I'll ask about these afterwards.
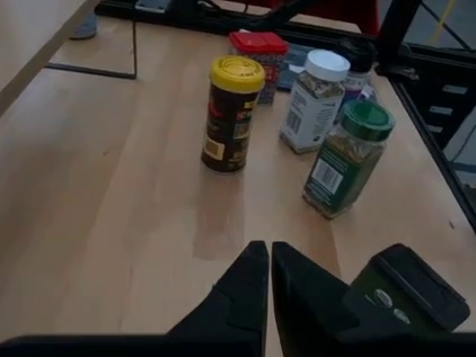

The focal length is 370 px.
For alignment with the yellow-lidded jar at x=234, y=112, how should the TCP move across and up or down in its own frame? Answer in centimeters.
left 1.4 / up 1.3
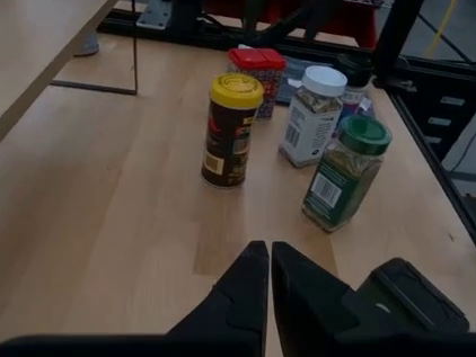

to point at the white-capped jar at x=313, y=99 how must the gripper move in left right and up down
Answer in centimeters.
right 6.7 / up 2.0
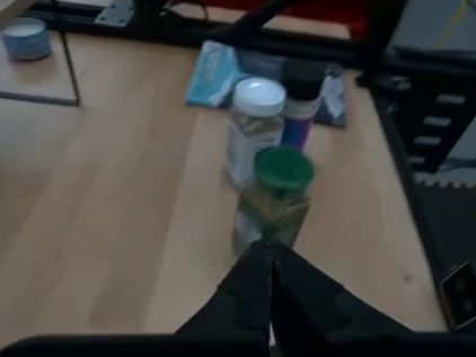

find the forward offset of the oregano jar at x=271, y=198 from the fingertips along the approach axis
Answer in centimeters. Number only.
14.5
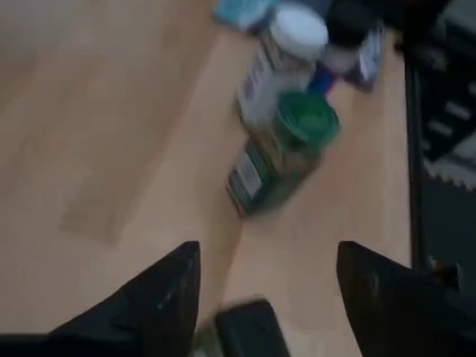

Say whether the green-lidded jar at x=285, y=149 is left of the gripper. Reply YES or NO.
NO
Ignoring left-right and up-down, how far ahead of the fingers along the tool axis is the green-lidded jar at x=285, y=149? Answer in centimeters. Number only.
13.4
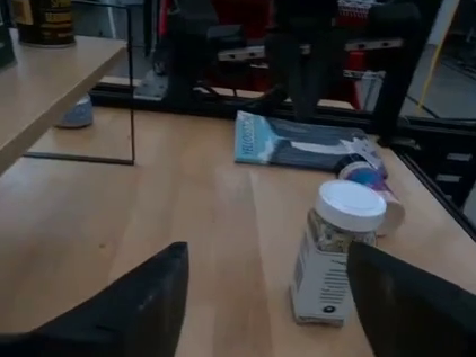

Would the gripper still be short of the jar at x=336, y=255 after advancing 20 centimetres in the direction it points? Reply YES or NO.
NO
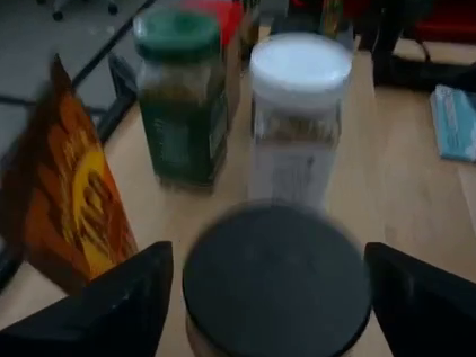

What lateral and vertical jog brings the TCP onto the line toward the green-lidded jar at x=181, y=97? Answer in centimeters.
left 4.0 / up 3.9
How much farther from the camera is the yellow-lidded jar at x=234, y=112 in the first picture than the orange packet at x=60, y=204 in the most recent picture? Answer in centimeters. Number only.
21.3
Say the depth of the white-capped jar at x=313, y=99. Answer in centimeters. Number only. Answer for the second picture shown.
37.8
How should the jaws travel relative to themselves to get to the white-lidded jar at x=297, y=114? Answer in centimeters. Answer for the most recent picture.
right 1.6 / up 3.4 / forward 6.6
